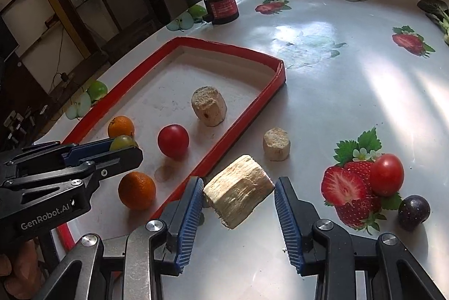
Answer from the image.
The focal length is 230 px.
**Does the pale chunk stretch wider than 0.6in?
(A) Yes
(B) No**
A

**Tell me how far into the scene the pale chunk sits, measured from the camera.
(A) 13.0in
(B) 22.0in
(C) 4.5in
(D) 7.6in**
C

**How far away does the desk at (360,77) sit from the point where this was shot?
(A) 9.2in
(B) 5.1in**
A

